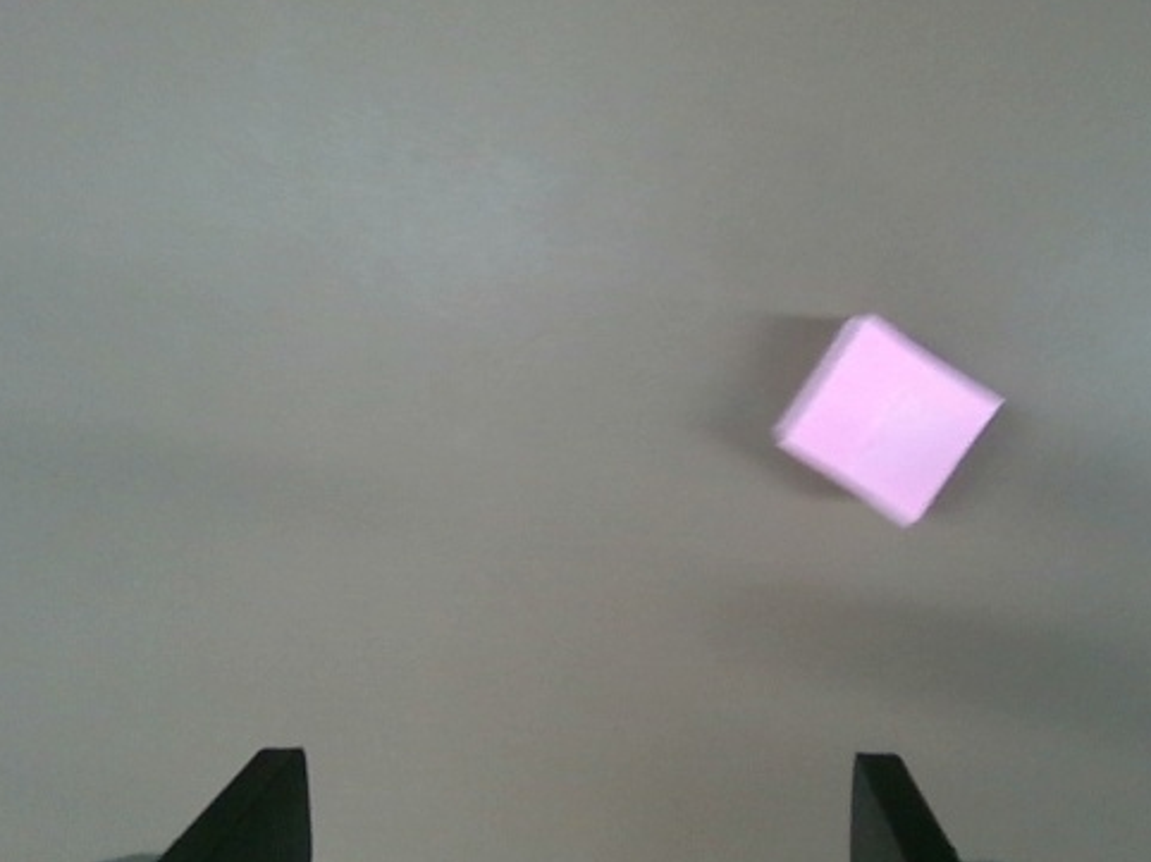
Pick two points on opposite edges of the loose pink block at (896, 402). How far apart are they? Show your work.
Physical span ≈ 6.3 cm
Edges: (841, 486), (929, 353)
Apparent span = √((929 − 841)² + (486 − 353)²) = 159 px
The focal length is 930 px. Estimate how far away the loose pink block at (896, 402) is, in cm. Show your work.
Distance = focal length × physical span / apparent span = 930 × 6.3 / 159 = 36.8 cm
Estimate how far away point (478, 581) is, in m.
0.462
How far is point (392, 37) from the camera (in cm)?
42.8
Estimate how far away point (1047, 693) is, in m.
0.440
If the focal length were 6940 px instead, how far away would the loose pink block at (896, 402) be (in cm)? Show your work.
Distance = focal length × physical span / apparent span = 6940 × 6.3 / 159 = 275.0 cm
